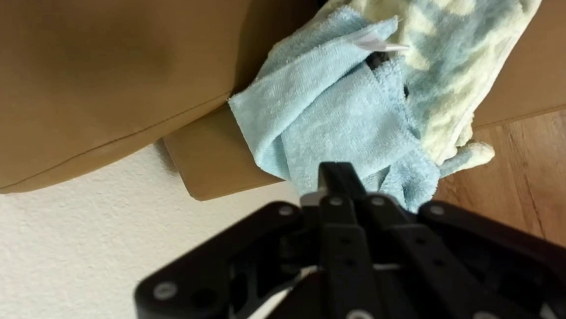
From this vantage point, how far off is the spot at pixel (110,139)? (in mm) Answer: 258
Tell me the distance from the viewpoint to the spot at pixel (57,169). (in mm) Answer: 259
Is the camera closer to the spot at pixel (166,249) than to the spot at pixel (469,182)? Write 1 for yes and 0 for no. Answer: 1
